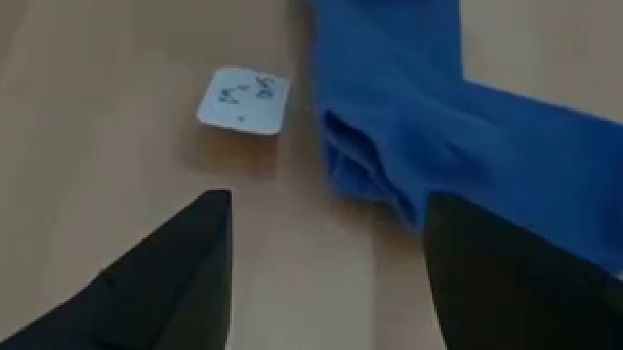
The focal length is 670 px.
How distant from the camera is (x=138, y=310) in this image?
6.8 cm

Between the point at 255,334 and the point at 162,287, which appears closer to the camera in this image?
the point at 162,287

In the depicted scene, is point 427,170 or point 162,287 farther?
point 427,170

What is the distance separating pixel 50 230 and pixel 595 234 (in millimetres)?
218

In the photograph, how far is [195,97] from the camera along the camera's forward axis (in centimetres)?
29.7

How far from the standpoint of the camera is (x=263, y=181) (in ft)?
0.93

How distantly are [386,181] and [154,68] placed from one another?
0.12 metres

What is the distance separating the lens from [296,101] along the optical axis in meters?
0.30

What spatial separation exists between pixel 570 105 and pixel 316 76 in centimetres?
12.6

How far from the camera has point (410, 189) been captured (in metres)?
0.28

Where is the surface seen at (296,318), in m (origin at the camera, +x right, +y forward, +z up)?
(-0.006, 0.260, -0.054)

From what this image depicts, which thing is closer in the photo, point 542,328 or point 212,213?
point 542,328

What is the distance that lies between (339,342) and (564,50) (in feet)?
0.63

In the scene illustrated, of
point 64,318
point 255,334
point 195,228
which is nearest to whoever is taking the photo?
point 64,318

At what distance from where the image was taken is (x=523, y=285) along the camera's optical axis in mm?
77

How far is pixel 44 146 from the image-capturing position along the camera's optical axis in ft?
0.91

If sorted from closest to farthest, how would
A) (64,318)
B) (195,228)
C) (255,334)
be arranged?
1. (64,318)
2. (195,228)
3. (255,334)

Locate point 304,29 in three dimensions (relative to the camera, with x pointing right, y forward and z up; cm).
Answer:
(-0.4, 32.2, 7.2)

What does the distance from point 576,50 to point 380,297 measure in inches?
6.73

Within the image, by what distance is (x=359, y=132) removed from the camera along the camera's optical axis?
0.917 ft

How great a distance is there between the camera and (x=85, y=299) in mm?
70

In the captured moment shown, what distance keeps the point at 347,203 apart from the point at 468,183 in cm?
5.2

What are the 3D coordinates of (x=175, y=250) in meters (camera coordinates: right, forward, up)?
(-0.017, 0.083, -0.009)
